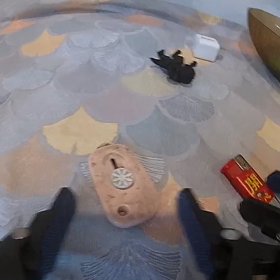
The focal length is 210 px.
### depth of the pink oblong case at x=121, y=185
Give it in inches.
roughly 5.0 inches

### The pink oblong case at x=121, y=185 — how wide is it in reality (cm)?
roughly 3.4 centimetres

